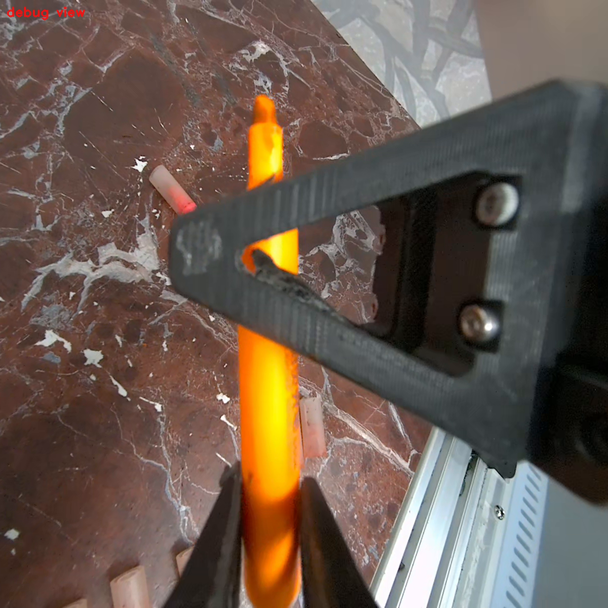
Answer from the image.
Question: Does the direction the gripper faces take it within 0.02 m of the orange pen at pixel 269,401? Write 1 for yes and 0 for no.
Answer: 0

